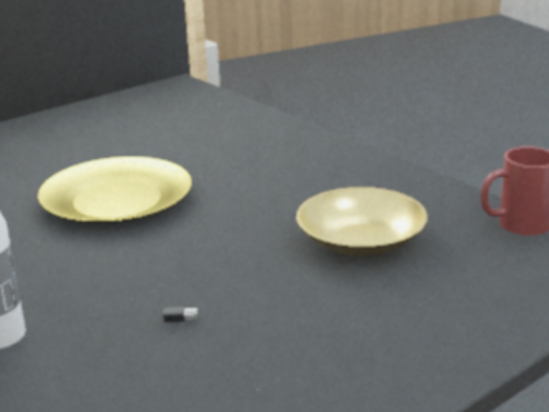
<question>What's the distance to the plate at pixel (114, 189) from the camera position (feet)?</question>
<answer>4.7 feet.</answer>
<question>Can you tell how far the bowl at pixel (362, 220) is from the camera (feet)?</question>
<answer>4.3 feet.</answer>
<question>How far away from the viewer does the mug at pixel (525, 191) sit (feet)?</question>
<answer>4.1 feet.</answer>
<question>What's the z-distance of the point at (55, 199) from the camera (feet)?</question>
<answer>4.6 feet.</answer>
<question>How far does the camera sit from the point at (87, 191) (feet)?</question>
<answer>4.7 feet.</answer>
<question>what depth is the point at (419, 227) at
Use feet.</question>
<answer>4.0 feet.</answer>
<question>what is distance of the point at (352, 212) to the camera
Use feet.</question>
<answer>4.3 feet.</answer>
<question>depth check: the point at (541, 153) vs the point at (260, 143), which is farther</question>
<answer>The point at (260, 143).</answer>
